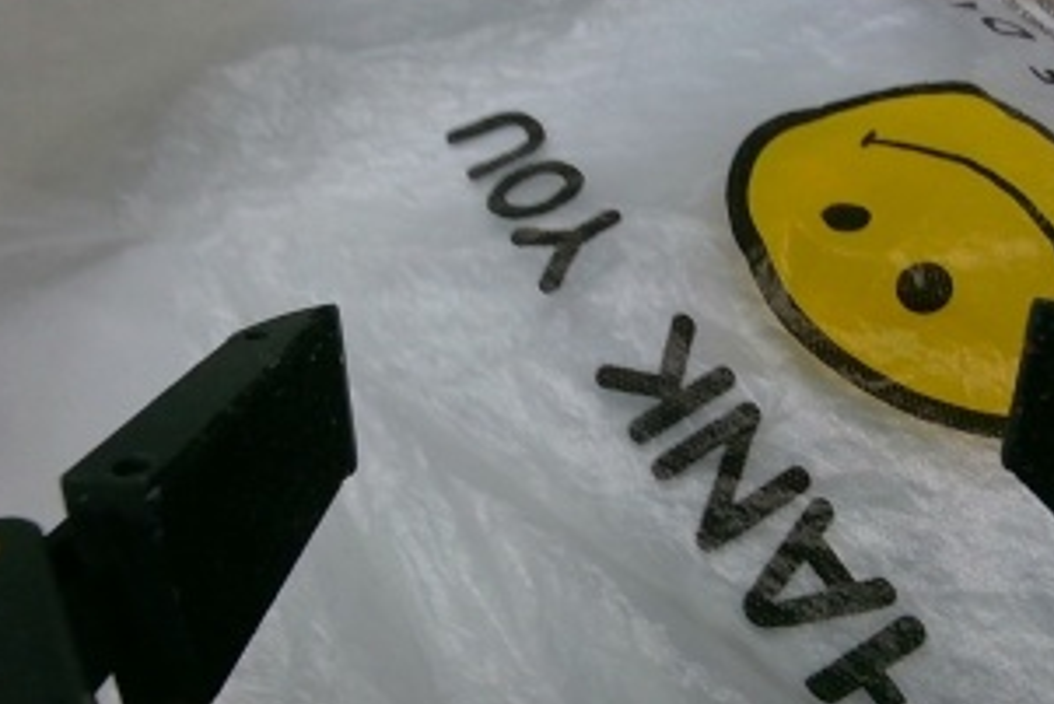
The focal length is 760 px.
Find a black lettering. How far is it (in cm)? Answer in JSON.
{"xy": [849, 600], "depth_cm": 15.4}
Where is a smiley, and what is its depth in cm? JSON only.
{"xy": [922, 215], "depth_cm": 20.9}
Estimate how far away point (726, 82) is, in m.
0.258
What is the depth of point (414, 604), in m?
0.160
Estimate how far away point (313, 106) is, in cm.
26.3
